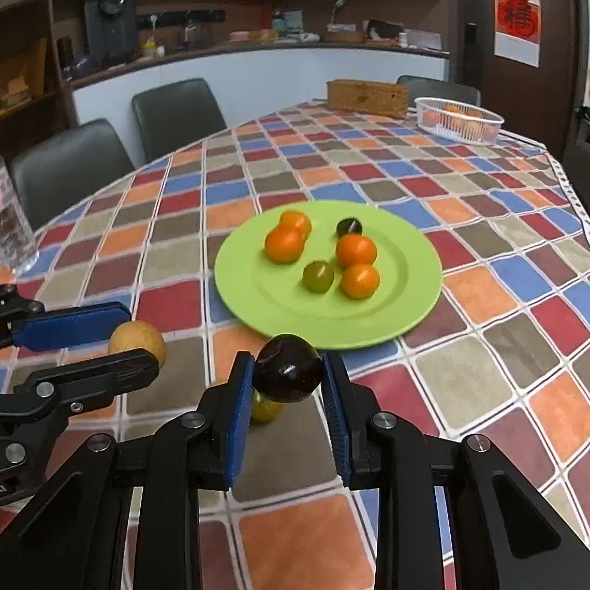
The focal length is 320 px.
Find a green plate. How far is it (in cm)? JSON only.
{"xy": [264, 294], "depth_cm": 28.2}
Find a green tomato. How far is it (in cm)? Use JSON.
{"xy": [319, 275], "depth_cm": 27.6}
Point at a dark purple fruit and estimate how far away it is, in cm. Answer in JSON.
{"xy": [287, 366], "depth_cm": 10.7}
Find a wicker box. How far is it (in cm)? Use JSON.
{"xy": [348, 96], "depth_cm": 87.1}
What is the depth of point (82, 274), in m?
0.337
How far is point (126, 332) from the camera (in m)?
0.119
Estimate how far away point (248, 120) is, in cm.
149.1
